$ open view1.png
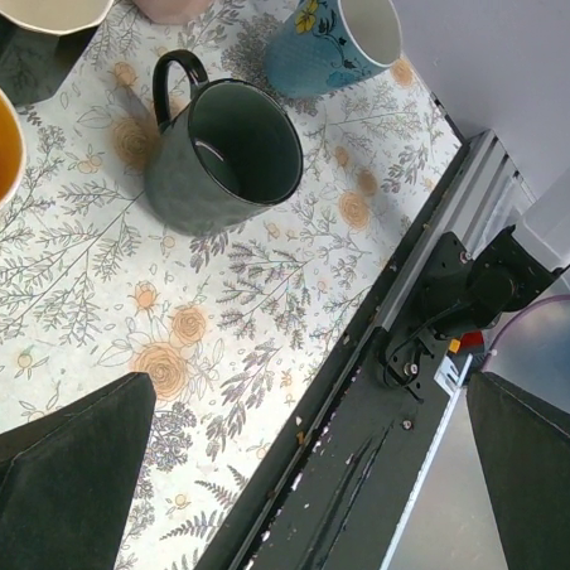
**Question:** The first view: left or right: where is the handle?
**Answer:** Left

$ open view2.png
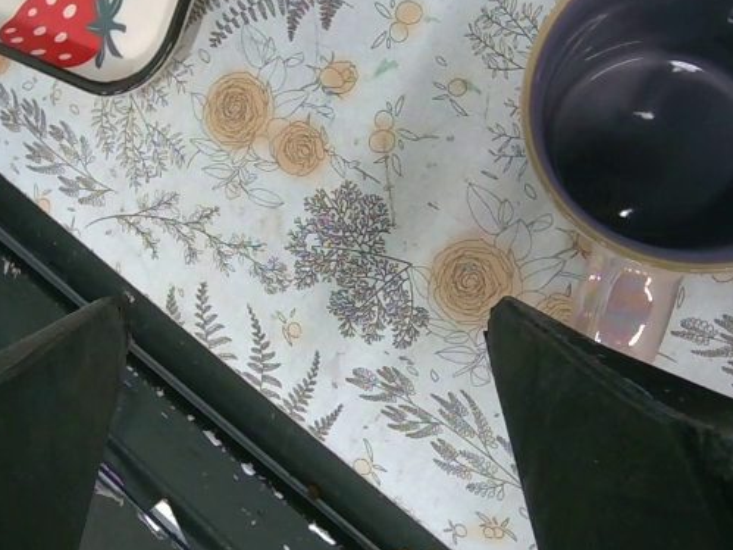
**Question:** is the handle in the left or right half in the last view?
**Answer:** Right

